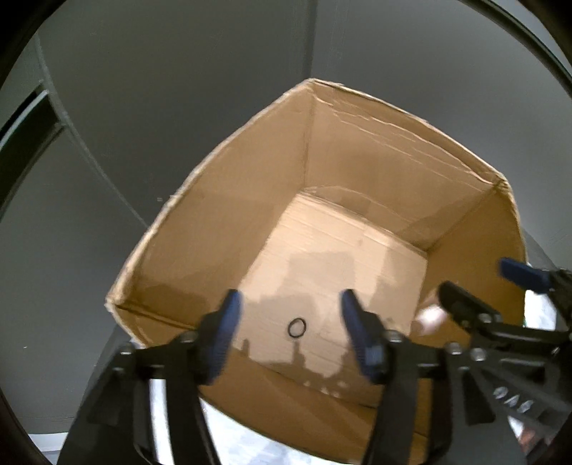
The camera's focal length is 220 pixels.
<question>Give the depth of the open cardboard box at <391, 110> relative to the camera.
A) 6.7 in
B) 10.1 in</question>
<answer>A)</answer>
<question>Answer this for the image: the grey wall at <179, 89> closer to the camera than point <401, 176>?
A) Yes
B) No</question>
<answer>A)</answer>
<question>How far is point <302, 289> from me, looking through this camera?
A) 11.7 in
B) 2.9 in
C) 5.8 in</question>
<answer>A)</answer>
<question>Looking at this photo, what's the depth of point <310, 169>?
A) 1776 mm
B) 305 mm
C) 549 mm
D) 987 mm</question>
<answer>B)</answer>
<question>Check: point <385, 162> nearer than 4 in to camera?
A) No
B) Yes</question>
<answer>A)</answer>
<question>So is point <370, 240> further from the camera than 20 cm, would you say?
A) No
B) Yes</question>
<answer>B)</answer>
